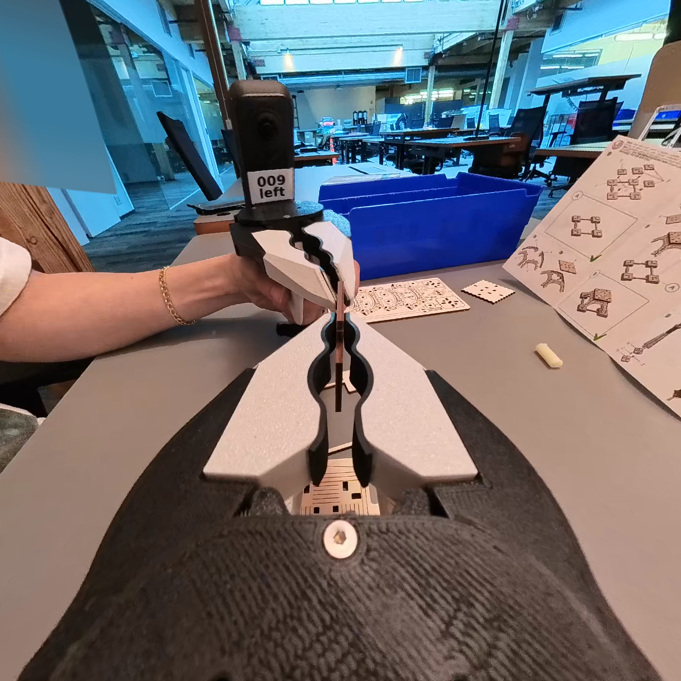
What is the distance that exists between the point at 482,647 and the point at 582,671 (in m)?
0.012

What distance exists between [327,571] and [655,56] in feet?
7.305

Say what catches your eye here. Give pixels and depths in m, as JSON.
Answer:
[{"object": "punched part sheet", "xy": [409, 298], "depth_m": 0.365}, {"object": "blue bin", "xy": [442, 217], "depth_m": 0.383}, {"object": "cream peg", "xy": [549, 354], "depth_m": 0.256}]

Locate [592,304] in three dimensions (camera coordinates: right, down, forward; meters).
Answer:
(0.255, -0.036, 0.289)

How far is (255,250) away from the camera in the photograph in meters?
0.192

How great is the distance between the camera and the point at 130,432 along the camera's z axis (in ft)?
0.727

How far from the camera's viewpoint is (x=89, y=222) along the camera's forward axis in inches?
139.11

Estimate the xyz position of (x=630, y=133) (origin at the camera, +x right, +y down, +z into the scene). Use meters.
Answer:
(1.542, -1.098, 1.518)

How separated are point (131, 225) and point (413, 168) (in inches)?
158.88

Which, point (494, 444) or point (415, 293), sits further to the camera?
point (415, 293)

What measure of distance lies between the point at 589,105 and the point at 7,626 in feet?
16.354

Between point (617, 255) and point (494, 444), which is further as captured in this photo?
point (617, 255)

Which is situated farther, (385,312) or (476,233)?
(476,233)

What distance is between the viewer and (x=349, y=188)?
0.527m

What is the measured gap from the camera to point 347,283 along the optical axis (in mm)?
169

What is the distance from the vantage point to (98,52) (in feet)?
12.274

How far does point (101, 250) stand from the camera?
10.327 ft

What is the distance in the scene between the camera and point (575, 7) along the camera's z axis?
491.1 cm
